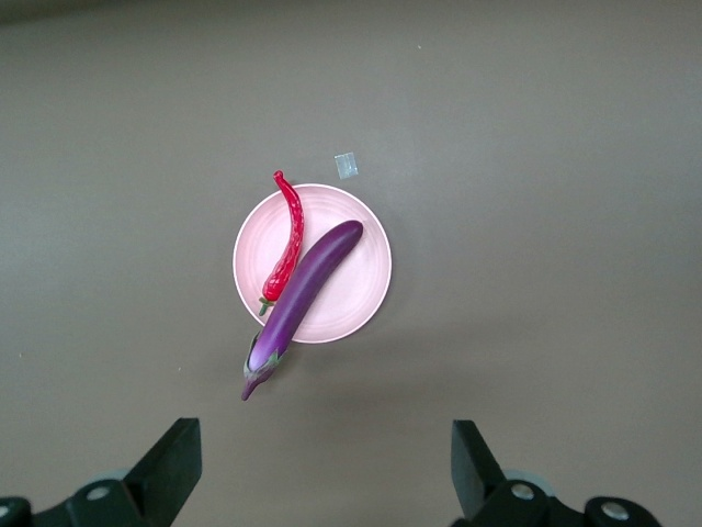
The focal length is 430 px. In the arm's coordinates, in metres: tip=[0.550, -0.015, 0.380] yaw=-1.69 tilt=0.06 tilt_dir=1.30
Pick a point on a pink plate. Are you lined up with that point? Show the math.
Pink plate: pixel (349, 299)
Spot straight below the gripper: (364, 294)
Offset right in the picture ≈ -0.020 m
Offset up in the picture ≈ -0.005 m
Picture right, in the arm's axes = (cos(yaw), sin(yaw)) = (cos(-1.69), sin(-1.69)) = (-0.119, -0.993)
Picture up, in the arm's axes = (-sin(yaw), cos(yaw)) = (0.993, -0.119)
Move = offset right * picture right + offset up * picture up = -0.020 * (-0.119, -0.993) + (-0.005) * (0.993, -0.119) = (-0.003, 0.020) m
Goal = tip + move = (0.550, -0.015) + (-0.003, 0.020) = (0.547, 0.005) m
Length of the move = sqrt((-0.003)^2 + 0.020^2) = 0.02022 m
Lined up (within 0.02 m)? 0.02022 >= 0.02, so no
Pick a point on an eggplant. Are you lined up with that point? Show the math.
Eggplant: pixel (327, 253)
Spot straight below the gripper: (364, 294)
Offset right in the picture ≈ -0.043 m
Offset up in the picture ≈ 0.053 m
Picture right, in the arm's axes = (cos(yaw), sin(yaw)) = (cos(-1.69), sin(-1.69)) = (-0.119, -0.993)
Picture up, in the arm's axes = (-sin(yaw), cos(yaw)) = (0.993, -0.119)
Move = offset right * picture right + offset up * picture up = -0.043 * (-0.119, -0.993) + 0.053 * (0.993, -0.119) = (0.058, 0.036) m
Goal = tip + move = (0.550, -0.015) + (0.058, 0.036) = (0.608, 0.021) m
Length of the move = sqrt(0.058^2 + 0.036^2) = 0.068 m
Lined up (within 0.02 m)? 0.068 >= 0.02, so no
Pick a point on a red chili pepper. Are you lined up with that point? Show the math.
Red chili pepper: pixel (276, 282)
Spot straight below the gripper: (364, 294)
Offset right in the picture ≈ -0.108 m
Offset up in the picture ≈ 0.017 m
Picture right, in the arm's axes = (cos(yaw), sin(yaw)) = (cos(-1.69), sin(-1.69)) = (-0.119, -0.993)
Picture up, in the arm's axes = (-sin(yaw), cos(yaw)) = (0.993, -0.119)
Move = offset right * picture right + offset up * picture up = -0.108 * (-0.119, -0.993) + 0.017 * (0.993, -0.119) = (0.030, 0.105) m
Goal = tip + move = (0.550, -0.015) + (0.030, 0.105) = (0.580, 0.090) m
Length of the move = sqrt(0.030^2 + 0.105^2) = 0.109 m
Lined up (within 0.02 m)? 0.109 >= 0.02, so no
